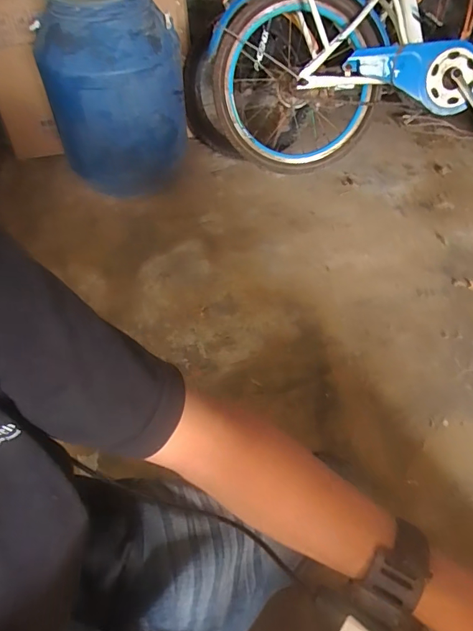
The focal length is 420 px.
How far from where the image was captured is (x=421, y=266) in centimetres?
117.2

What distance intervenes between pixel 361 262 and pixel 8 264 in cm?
109.7

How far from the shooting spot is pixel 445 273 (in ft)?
3.763

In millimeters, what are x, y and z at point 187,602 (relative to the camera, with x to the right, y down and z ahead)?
(-50, 291, 443)

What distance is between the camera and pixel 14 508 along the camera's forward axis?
271 millimetres

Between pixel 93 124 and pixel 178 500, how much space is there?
1005 mm

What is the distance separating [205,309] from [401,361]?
0.483 m

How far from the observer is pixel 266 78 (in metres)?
1.255

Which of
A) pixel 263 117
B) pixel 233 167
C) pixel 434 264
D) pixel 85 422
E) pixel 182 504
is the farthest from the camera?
pixel 233 167

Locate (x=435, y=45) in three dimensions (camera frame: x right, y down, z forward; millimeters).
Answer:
(580, -787, 1214)

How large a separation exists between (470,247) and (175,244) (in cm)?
84.5

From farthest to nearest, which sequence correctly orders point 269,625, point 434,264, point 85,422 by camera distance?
point 434,264 > point 269,625 > point 85,422

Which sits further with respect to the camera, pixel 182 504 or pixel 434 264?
pixel 434 264

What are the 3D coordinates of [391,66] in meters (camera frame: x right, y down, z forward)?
(0.451, -0.725, 1.209)

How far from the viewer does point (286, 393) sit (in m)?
0.962

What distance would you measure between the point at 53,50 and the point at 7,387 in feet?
3.437

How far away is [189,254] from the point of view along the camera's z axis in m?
1.209

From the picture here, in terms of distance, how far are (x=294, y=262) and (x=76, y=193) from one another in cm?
80.7

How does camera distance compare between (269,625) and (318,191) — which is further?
(318,191)

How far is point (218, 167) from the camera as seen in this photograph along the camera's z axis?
154.4 cm

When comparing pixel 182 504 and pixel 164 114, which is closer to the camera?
pixel 182 504

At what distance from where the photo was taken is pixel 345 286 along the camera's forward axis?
1.151 m

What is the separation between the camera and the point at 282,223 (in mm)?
1324
